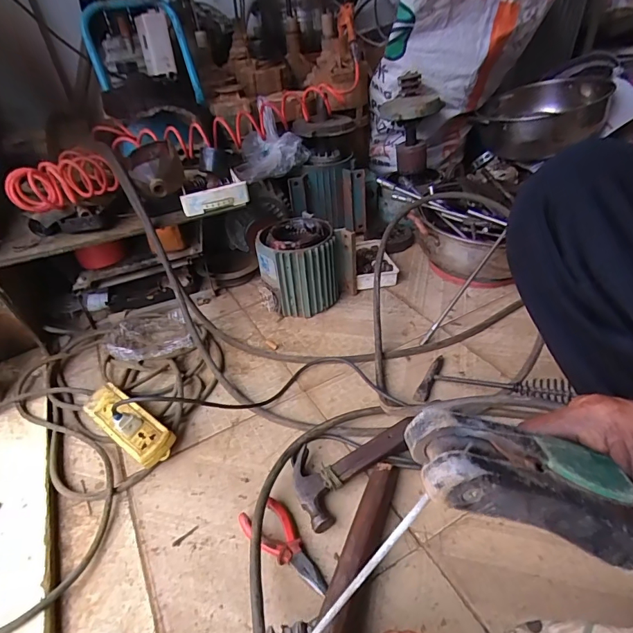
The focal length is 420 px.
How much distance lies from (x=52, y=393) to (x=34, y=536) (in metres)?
0.263

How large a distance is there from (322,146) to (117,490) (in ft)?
2.770

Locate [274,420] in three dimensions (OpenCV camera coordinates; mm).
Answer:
(-65, 162, 655)

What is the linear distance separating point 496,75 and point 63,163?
1.047 m

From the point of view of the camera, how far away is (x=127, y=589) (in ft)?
1.623

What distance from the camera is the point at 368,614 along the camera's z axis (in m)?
0.446

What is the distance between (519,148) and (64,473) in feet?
4.014

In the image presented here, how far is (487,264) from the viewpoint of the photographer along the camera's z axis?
2.610ft

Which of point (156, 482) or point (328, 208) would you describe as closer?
point (156, 482)

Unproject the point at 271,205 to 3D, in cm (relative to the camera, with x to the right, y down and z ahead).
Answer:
(-10.6, -26.3, 99.7)

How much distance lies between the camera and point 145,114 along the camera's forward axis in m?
0.915

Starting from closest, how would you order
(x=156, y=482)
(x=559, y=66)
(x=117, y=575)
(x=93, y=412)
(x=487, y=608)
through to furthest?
(x=487, y=608) < (x=117, y=575) < (x=156, y=482) < (x=93, y=412) < (x=559, y=66)

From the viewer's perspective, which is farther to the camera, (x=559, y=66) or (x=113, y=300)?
(x=559, y=66)

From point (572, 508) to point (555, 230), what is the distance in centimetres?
23.0

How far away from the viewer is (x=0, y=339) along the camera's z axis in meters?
0.842

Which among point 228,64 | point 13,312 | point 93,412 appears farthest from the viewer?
point 228,64

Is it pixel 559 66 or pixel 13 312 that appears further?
pixel 559 66

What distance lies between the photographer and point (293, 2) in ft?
4.170

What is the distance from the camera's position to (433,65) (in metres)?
1.012

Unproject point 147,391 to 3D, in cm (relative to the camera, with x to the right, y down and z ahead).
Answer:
(-29.4, 13.1, 73.5)

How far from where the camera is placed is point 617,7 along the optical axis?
4.002 ft

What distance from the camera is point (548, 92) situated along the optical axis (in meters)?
1.189

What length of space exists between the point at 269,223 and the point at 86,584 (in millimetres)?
681
